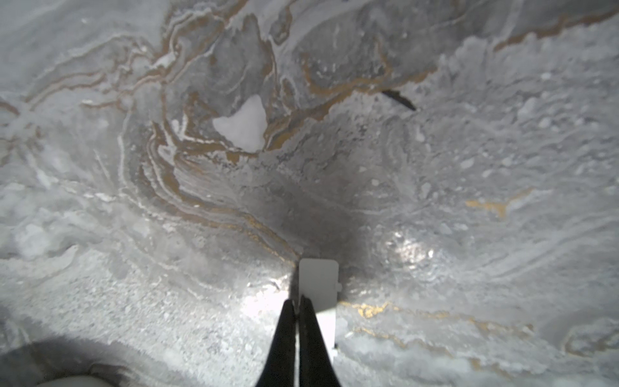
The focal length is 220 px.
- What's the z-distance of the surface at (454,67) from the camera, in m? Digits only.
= 0.071
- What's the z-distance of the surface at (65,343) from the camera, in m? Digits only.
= 0.129
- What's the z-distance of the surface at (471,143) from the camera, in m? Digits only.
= 0.076
